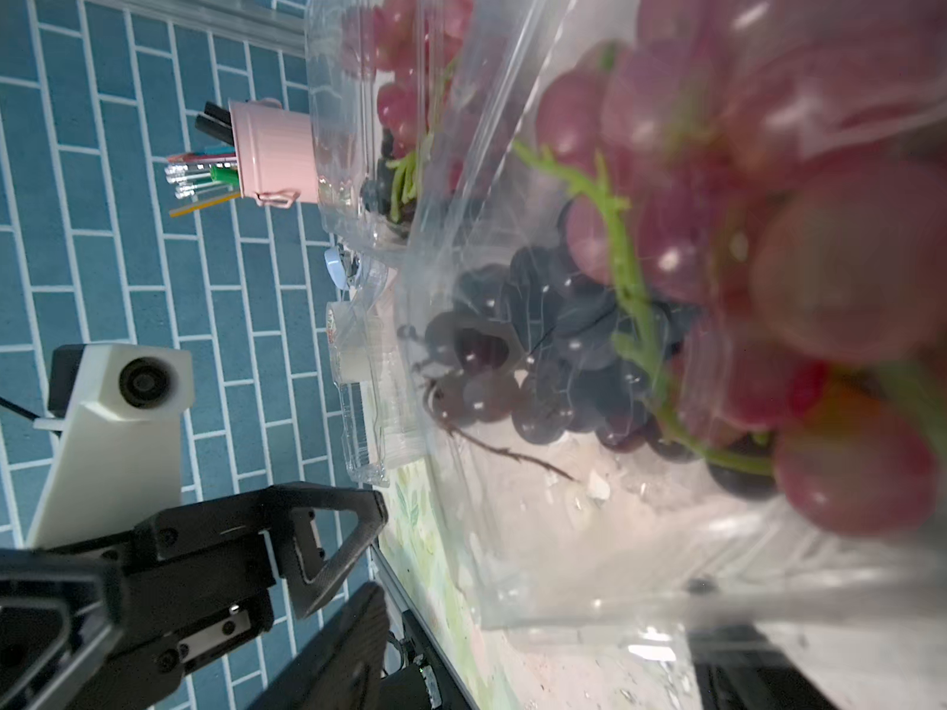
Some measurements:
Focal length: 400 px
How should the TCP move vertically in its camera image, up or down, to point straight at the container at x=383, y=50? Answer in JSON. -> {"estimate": "up"}
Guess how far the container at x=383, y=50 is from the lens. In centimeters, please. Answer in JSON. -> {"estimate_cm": 17.8}
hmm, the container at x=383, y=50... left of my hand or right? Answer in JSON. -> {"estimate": "left"}
